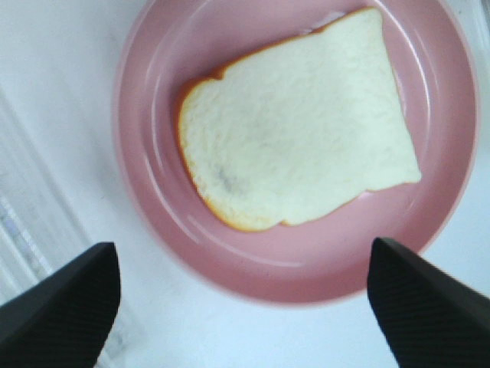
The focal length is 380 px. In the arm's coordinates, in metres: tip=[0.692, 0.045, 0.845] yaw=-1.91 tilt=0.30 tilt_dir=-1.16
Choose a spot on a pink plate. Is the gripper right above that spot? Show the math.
Pink plate: pixel (315, 261)
Spot straight below the gripper: (205, 201)
Error right in the image ~ 0.072 m
Error up in the image ~ -0.046 m
Image right, in the arm's axes = (cos(yaw), sin(yaw)) = (cos(-1.91), sin(-1.91)) = (-0.333, -0.943)
Image up, in the arm's axes = (-sin(yaw), cos(yaw)) = (0.943, -0.333)
Move = error right * image right + error up * image up = 0.072 * (-0.333, -0.943) + (-0.046) * (0.943, -0.333) = (-0.067, -0.053) m
Target = tip + move = (0.692, 0.045) + (-0.067, -0.053) = (0.625, -0.008) m
Length of the move = sqrt((-0.067)**2 + (-0.053)**2) = 0.085 m
Lined up (within 0.02 m)? 0.085 >= 0.02, so no
